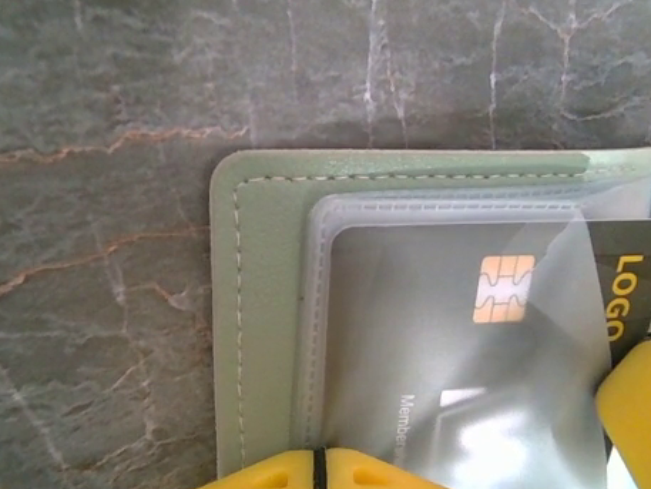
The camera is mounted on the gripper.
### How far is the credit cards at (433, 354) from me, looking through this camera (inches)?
Its depth is about 3.6 in.

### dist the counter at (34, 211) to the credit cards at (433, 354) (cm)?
approx 6.2 cm

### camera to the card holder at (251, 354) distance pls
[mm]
Roughly 83 mm from the viewpoint.

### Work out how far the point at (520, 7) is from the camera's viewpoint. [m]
Close to 0.085 m.

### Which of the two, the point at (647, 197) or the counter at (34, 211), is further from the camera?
It's the point at (647, 197).

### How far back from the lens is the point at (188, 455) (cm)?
Somewhere near 8.5 cm.

